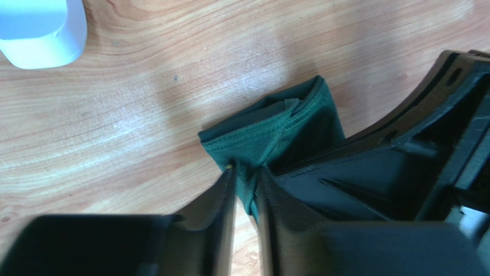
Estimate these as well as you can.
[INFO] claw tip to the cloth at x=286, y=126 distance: 3.6 centimetres
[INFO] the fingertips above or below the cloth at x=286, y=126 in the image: below
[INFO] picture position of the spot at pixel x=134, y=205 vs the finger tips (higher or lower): lower
